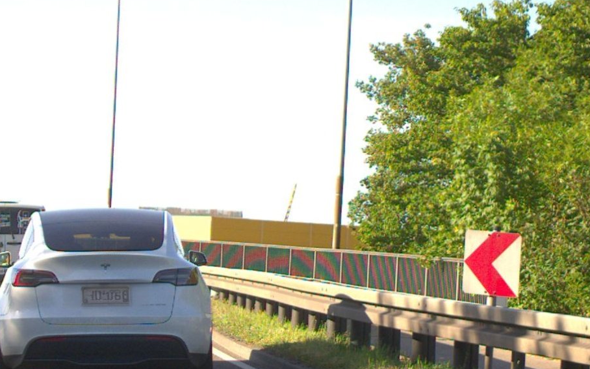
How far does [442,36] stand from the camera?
42.9m

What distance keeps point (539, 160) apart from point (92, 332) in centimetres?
1178

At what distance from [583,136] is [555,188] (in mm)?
787

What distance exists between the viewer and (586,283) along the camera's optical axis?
27.4 meters

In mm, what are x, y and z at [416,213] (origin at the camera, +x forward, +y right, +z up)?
(41975, 2266, -537)

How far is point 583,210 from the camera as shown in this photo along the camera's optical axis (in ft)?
94.4

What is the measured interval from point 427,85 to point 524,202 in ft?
49.4

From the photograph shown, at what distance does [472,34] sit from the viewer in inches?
1606

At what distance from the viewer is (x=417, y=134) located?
42563 mm

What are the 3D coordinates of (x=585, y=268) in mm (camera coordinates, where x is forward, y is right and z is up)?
(27617, 3571, -1026)

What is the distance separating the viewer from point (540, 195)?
95.1 feet

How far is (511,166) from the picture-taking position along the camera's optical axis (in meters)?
28.8

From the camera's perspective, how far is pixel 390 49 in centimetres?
4387

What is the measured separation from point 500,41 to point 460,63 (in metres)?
2.59

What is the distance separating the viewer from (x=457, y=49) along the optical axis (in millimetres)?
41192

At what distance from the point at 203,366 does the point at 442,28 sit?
81.3ft

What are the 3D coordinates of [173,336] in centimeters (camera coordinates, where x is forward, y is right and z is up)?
(1858, -101, -126)

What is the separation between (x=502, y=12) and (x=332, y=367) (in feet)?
66.9
